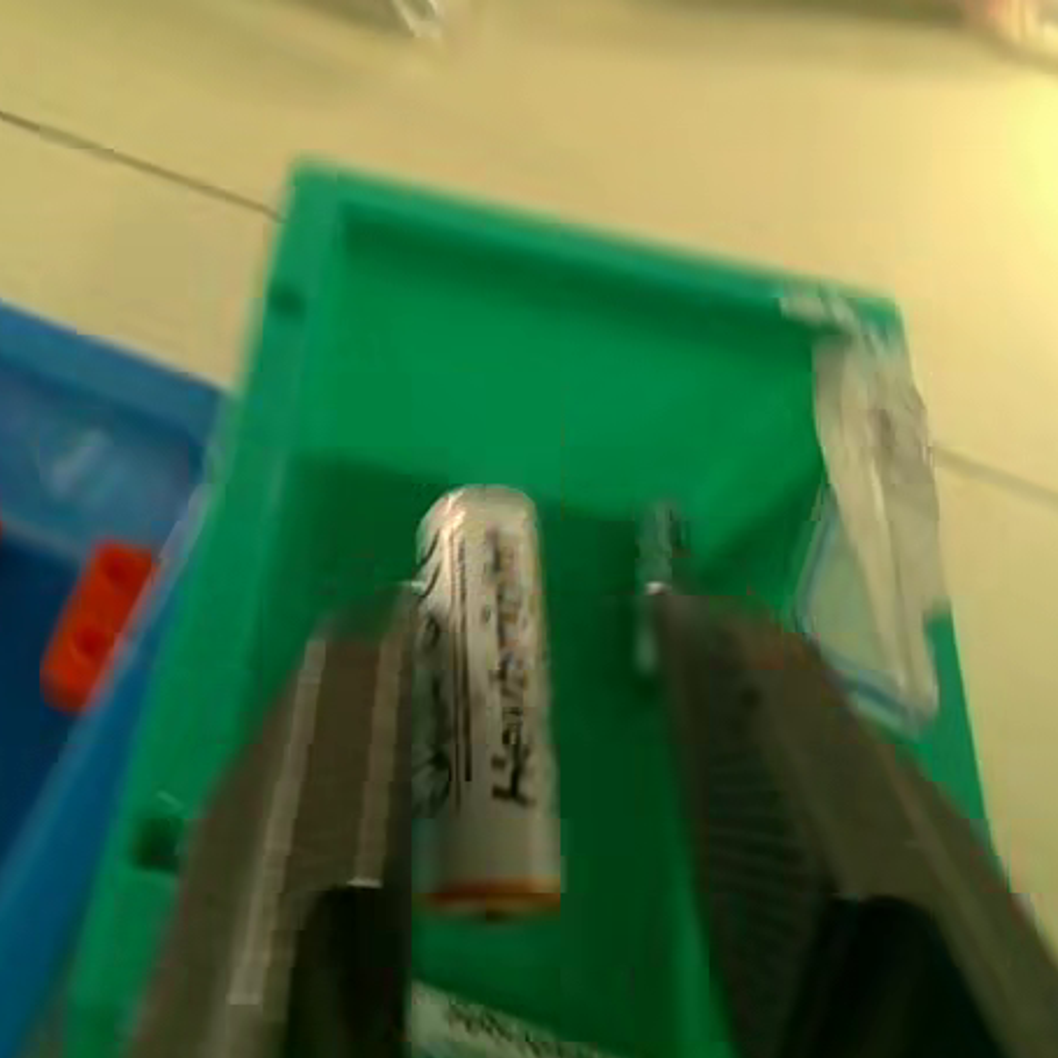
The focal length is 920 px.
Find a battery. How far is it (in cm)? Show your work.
Location: (484, 698)
Edge pixels: (485, 486), (488, 917)
Size in the image = sqrt((488 - 485)^2 + (917 - 486)^2) = 431 px
True size ≈ 5.1 cm
Distance = focal length * true size / size in the image = 920 * 5.1 / 431 = 10.9 cm
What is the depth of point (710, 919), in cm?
7.5
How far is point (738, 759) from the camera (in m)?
0.071
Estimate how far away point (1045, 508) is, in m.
0.261
